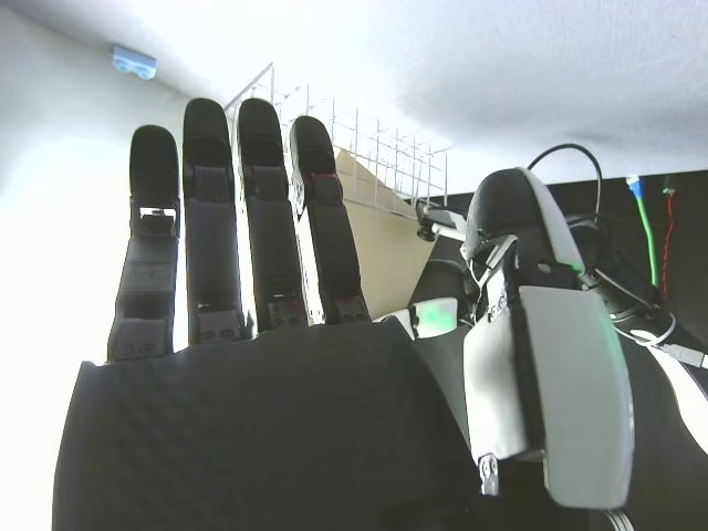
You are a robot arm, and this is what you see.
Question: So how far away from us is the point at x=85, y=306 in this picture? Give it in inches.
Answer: Roughly 11.0 inches.

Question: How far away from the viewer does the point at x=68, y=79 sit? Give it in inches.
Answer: It's 10.1 inches away.

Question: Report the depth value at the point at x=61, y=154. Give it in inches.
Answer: 10.2 inches or so.

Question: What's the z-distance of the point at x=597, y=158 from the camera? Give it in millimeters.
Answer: I'd say 419 millimeters.

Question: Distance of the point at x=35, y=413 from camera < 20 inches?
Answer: Yes

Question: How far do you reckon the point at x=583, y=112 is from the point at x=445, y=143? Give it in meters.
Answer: Looks like 0.142 meters.

